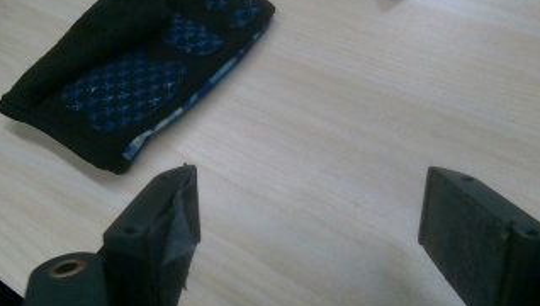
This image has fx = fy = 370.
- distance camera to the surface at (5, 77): 184 mm
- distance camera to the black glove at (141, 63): 166 mm
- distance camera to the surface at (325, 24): 178 mm
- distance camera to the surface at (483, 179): 134 mm
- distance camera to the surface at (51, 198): 150 mm
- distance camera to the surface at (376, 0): 182 mm
